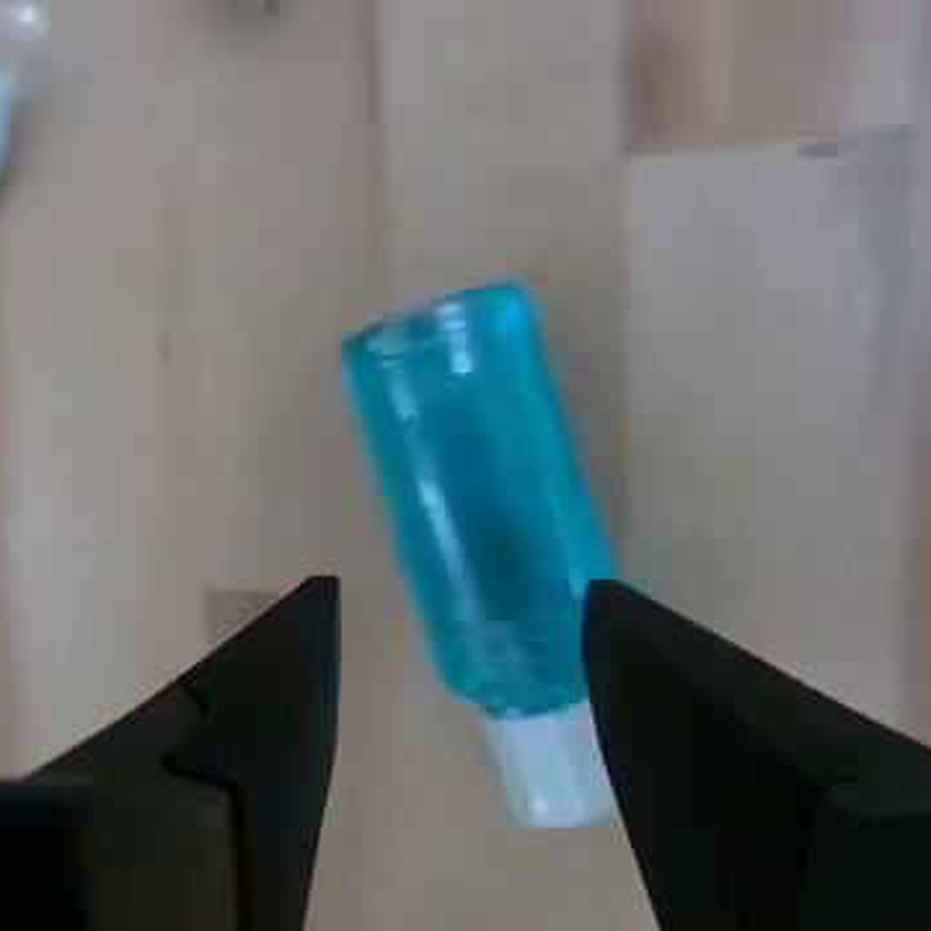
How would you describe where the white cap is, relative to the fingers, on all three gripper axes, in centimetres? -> Right 1.7 centimetres, then down 3.6 centimetres, then forward 1.8 centimetres.
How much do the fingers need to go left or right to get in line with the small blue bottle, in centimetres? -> Right 0.8 centimetres.
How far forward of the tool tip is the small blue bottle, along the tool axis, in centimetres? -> ~2.3 centimetres.
